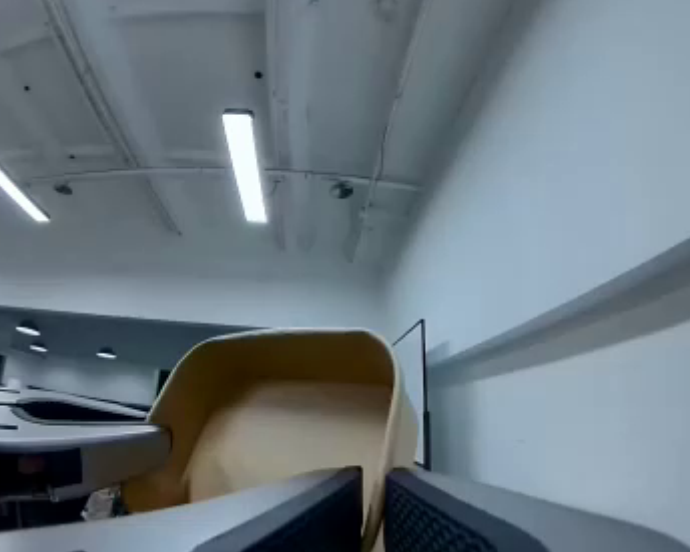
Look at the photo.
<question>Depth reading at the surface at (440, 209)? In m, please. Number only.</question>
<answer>2.22</answer>
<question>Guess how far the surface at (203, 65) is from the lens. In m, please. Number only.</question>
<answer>2.11</answer>
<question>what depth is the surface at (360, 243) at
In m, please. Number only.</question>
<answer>3.76</answer>
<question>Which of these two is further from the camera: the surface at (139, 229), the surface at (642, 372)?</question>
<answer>surface at (139, 229)</answer>
